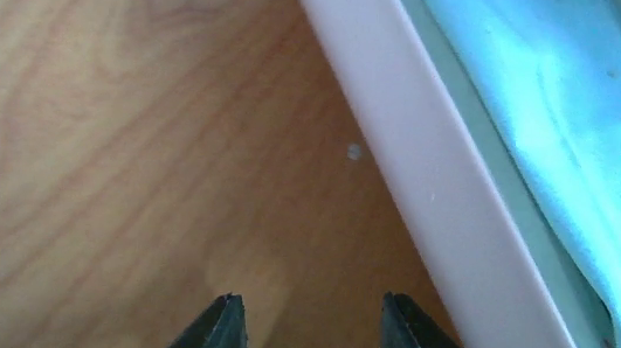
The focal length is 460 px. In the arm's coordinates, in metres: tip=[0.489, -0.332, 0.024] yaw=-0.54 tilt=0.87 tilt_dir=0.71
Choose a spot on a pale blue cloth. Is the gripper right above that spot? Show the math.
Pale blue cloth: at (607, 218)
Where the gripper would land: (297, 325)
Error right in the image: about 0.070 m
Error up in the image: about 0.023 m
Image right, in the arm's axes = (cos(yaw), sin(yaw)) = (cos(-0.54), sin(-0.54)) = (0.858, -0.514)
Image up, in the arm's axes = (-sin(yaw), cos(yaw)) = (0.514, 0.858)
Move = error right * image right + error up * image up = 0.070 * (0.858, -0.514) + 0.023 * (0.514, 0.858) = (0.072, -0.016) m
New position = tip + move = (0.489, -0.332) + (0.072, -0.016) = (0.561, -0.348) m
Distance to move = sqrt(0.072^2 + (-0.016)^2) = 0.074 m
Lined up (within 0.02 m)? 0.074 >= 0.02, so no
